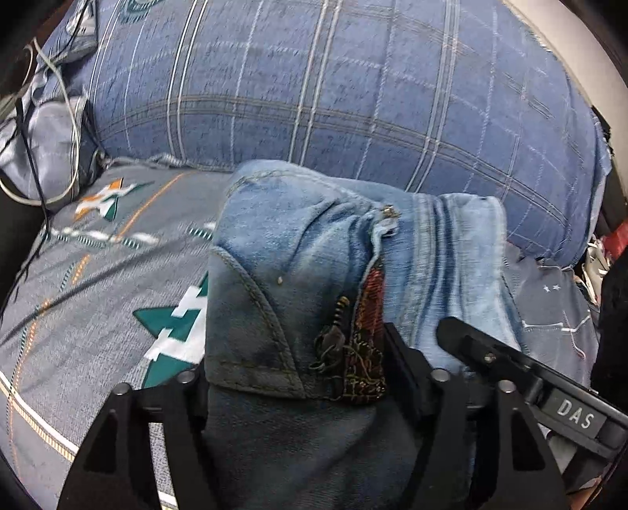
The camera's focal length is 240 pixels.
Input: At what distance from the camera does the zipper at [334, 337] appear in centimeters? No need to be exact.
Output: 9
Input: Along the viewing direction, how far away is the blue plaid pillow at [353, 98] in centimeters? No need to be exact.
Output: 21
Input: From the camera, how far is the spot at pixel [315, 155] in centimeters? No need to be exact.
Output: 25
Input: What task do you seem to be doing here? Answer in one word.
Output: Grasping
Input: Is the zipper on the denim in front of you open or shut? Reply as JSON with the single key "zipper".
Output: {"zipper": "open"}
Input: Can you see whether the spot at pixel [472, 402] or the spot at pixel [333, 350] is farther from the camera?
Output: spot at pixel [333, 350]
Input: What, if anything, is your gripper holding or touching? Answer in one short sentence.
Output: My gripper's jaws are around a bunched piece of blue denim clothing.
